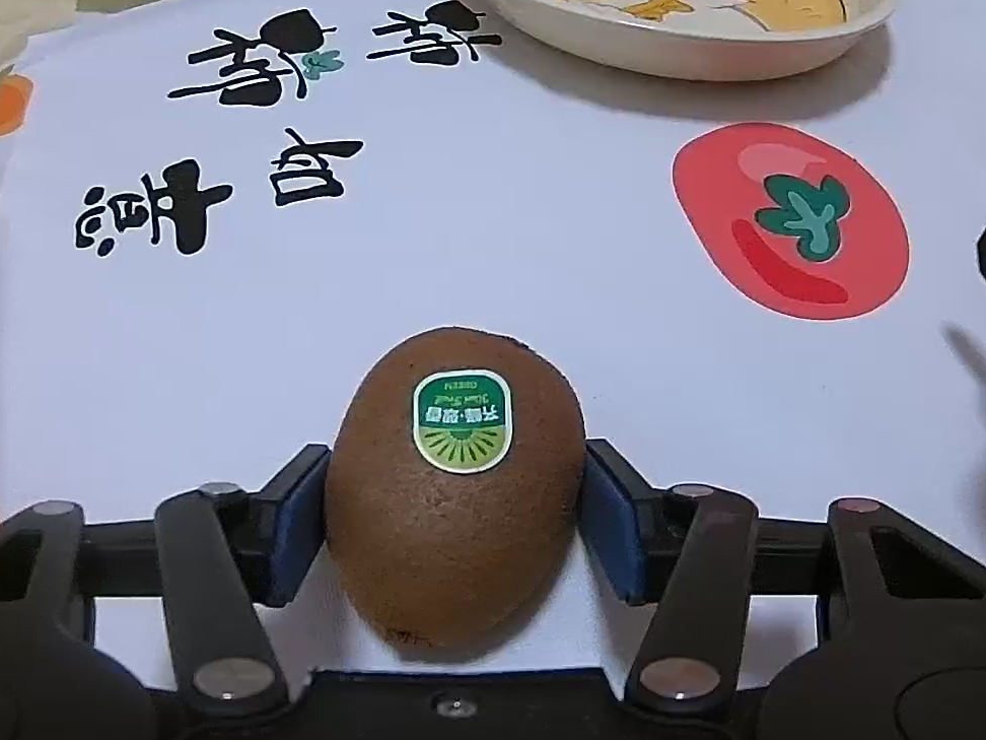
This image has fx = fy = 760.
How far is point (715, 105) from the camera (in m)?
0.249
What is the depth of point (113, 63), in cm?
29.4
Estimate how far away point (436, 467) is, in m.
0.123
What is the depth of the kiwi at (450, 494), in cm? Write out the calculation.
Physical size ≈ 4.4 cm
Opposite edges: (325, 478), (573, 511)
Apparent size = sqrt((573 - 325)^2 + (511 - 478)^2) = 250 px
Distance = focal length * physical size / apparent size = 760 * 4.4 / 250 = 13.4 cm
